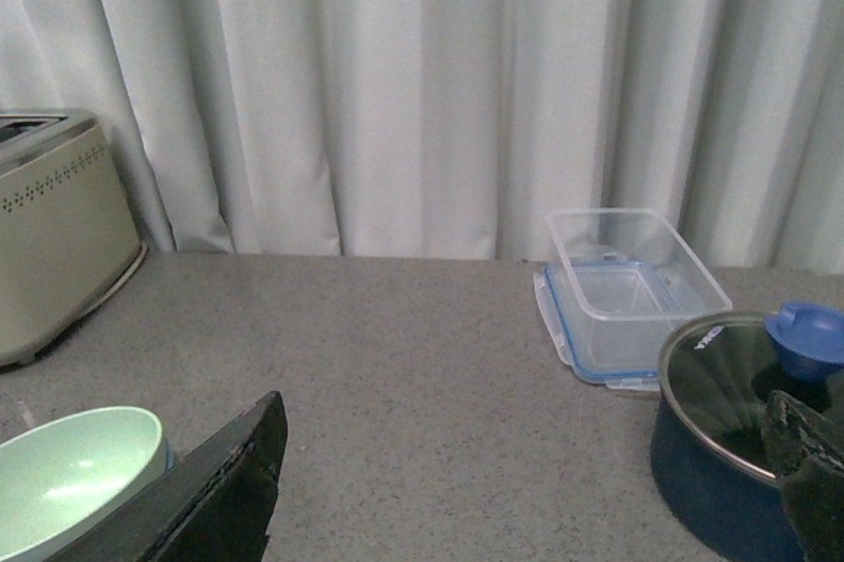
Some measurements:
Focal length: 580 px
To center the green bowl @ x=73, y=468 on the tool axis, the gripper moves 27.4 centimetres left and 23.7 centimetres down.
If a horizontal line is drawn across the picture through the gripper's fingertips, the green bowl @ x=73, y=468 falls below it.
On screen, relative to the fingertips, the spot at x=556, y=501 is lower.
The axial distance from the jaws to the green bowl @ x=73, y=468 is 19.4 centimetres.
